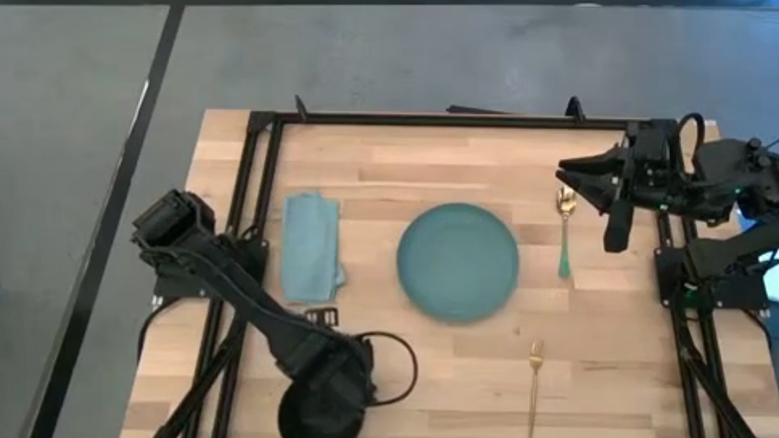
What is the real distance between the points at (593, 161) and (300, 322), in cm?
43.5
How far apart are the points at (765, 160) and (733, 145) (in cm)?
3.5
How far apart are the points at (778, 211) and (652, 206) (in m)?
0.142
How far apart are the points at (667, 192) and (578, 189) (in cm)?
10.7
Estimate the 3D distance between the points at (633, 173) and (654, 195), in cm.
5.6
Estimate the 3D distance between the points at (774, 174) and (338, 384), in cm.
61.8
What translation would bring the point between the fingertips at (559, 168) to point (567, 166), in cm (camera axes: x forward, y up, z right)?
0.5, 0.3, 1.2
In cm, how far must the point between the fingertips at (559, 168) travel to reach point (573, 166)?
2.0
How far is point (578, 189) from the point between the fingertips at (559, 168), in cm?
3.8
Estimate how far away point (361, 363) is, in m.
0.814
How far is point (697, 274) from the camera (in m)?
0.917
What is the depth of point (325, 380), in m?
0.702
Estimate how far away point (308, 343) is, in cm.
66.3
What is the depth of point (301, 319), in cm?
66.6
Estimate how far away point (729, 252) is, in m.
0.885
